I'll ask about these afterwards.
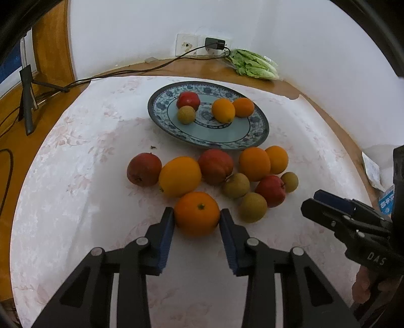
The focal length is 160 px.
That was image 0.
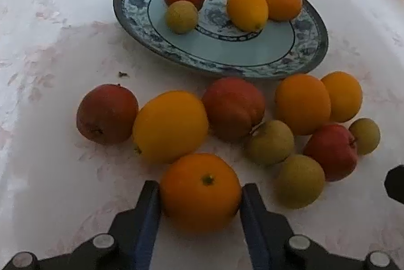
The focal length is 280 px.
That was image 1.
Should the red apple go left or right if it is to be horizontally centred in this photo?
Left
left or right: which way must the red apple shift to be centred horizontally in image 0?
Left
